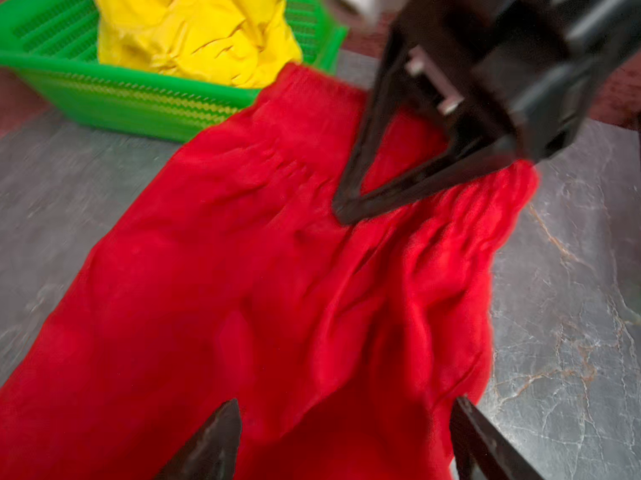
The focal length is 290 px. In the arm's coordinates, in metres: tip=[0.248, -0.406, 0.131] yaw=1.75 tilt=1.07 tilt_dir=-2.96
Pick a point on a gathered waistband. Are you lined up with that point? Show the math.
Gathered waistband: pixel (293, 149)
Going straight down, the gripper lands at: (341, 439)
Error right in the picture ≈ -0.025 m
Error up in the picture ≈ 0.115 m
Picture right, in the arm's axes = (cos(yaw), sin(yaw)) = (cos(1.75), sin(1.75)) = (-0.178, 0.984)
Picture up, in the arm's axes = (-sin(yaw), cos(yaw)) = (-0.984, -0.178)
Move = error right × picture right + error up × picture up = -0.025 × (-0.178, 0.984) + 0.115 × (-0.984, -0.178) = (-0.109, -0.045) m
New position = tip + move = (0.248, -0.406) + (-0.109, -0.045) = (0.139, -0.451) m
Distance to move = √((-0.109)² + (-0.045)²) = 0.118 m
Lined up (within 0.02 m)? 0.118 ≥ 0.02, so no
